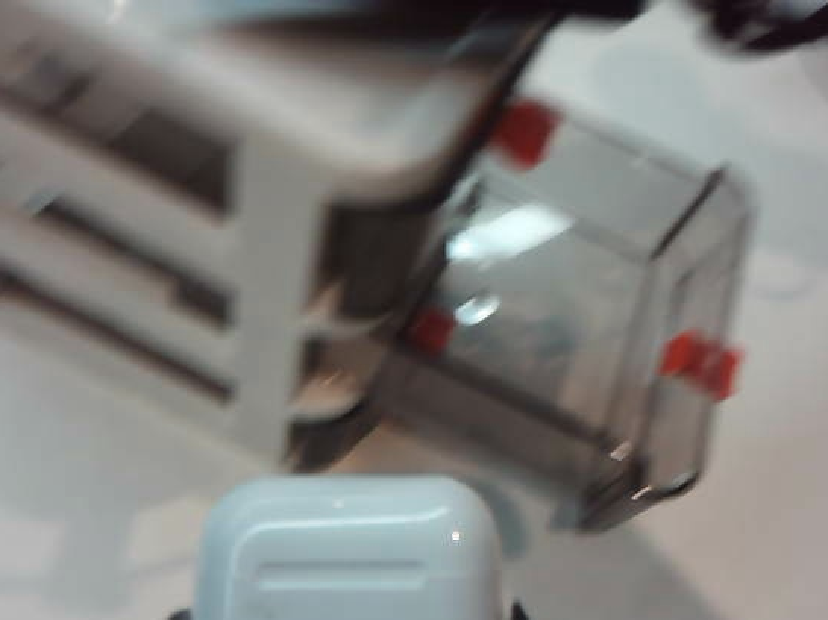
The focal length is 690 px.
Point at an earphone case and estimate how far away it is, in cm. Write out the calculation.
Location: (349, 607)
Edges: (194, 601), (504, 601)
Apparent span = 504 − 194 = 310 px
Physical span ≈ 4.5 cm
Depth = focal length × physical span / apparent span = 690 × 4.5 / 310 = 10.0 cm
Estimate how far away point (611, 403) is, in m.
0.299
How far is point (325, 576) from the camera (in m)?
0.099
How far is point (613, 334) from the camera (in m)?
0.318
